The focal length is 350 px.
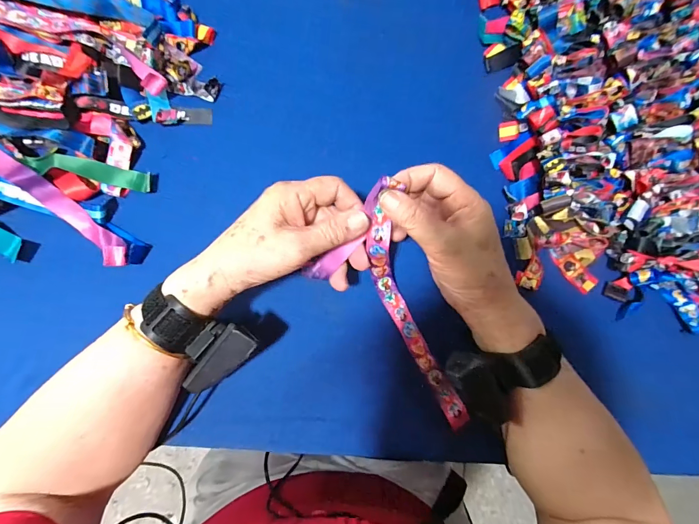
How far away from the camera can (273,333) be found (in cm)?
34.3

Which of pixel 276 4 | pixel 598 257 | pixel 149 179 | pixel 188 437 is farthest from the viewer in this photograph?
pixel 276 4

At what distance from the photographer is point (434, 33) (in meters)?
0.443

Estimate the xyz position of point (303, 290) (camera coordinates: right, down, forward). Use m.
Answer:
(-0.047, 0.030, 0.353)

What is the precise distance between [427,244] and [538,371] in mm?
138

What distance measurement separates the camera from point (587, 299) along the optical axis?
1.304 ft

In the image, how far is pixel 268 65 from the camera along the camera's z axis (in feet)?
1.353

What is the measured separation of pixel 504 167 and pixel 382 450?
1.091 ft

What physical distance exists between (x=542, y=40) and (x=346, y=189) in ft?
1.051

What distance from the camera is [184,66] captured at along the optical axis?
375 millimetres

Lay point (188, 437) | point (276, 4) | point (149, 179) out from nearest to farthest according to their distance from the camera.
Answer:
point (188, 437)
point (149, 179)
point (276, 4)

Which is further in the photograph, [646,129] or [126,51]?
[646,129]

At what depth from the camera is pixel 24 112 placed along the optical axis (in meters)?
0.340

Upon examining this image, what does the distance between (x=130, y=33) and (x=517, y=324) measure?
0.478 m

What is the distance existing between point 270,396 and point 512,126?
40.0 cm

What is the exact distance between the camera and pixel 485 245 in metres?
0.268

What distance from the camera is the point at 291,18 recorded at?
0.437 m

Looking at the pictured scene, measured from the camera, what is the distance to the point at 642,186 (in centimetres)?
38.2

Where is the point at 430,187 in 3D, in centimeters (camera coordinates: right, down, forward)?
(6.8, -6.2, 29.0)

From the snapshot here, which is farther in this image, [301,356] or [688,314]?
[688,314]

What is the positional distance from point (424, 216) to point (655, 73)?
15.49 inches

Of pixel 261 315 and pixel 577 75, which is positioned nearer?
pixel 261 315

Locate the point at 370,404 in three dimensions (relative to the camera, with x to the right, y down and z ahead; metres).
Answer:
(0.021, 0.142, 0.343)
